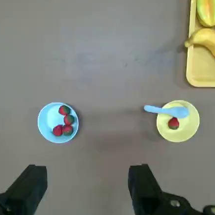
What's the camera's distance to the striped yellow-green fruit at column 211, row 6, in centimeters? 48.1 centimeters.
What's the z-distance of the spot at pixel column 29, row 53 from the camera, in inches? 22.2 inches.
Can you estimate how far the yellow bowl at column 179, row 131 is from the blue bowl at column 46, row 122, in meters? 0.397 meters.
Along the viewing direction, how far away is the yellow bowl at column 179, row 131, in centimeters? 57.0 centimeters.
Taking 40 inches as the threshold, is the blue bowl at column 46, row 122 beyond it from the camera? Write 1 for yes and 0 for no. 0
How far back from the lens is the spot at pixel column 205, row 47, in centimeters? 55.1 centimeters.
